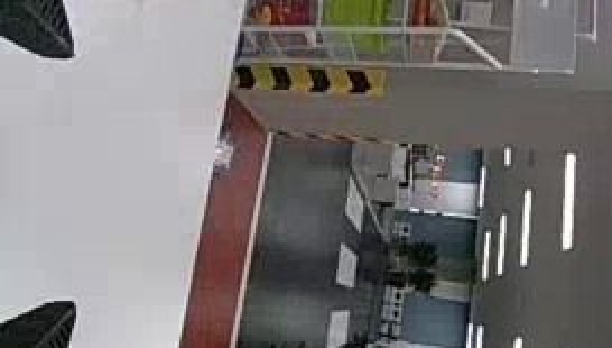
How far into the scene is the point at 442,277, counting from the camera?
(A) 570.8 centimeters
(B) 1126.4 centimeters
(B) 1126.4 centimeters
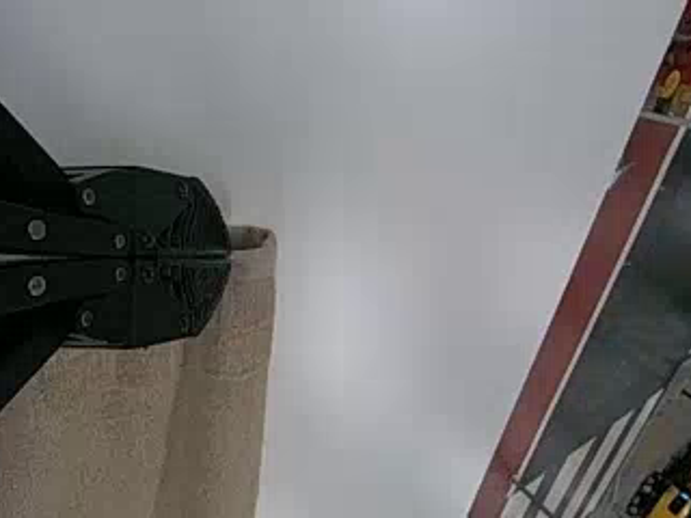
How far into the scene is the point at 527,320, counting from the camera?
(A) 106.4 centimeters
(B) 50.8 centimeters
(B) 50.8 centimeters
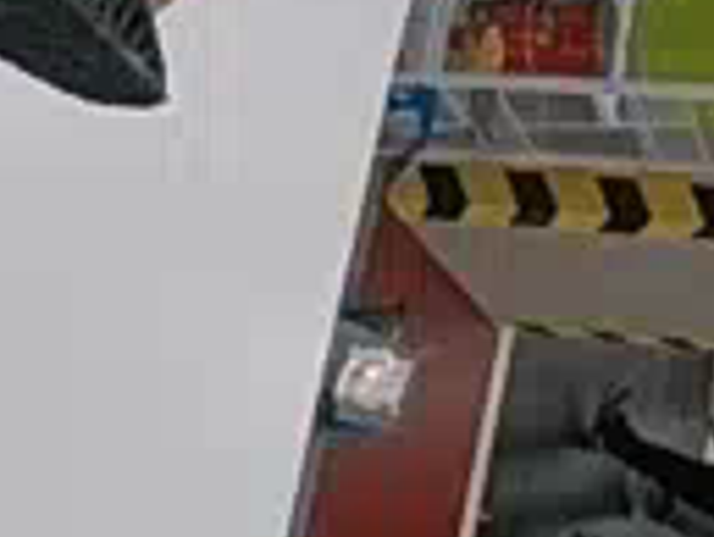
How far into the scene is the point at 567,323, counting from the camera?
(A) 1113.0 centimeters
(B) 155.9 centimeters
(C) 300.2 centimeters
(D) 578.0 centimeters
(C) 300.2 centimeters
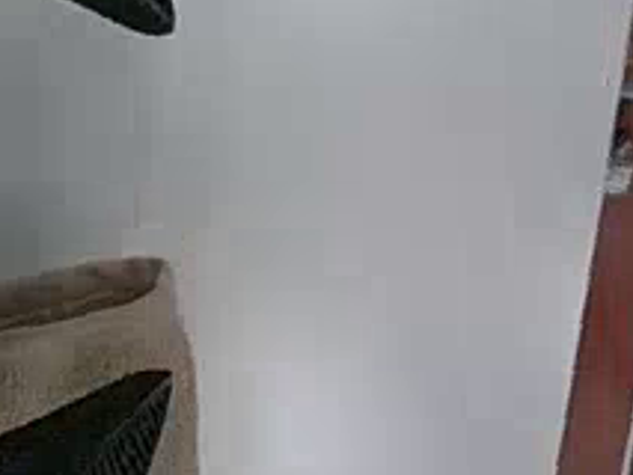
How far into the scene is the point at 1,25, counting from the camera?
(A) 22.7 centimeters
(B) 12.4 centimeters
(A) 22.7 centimeters
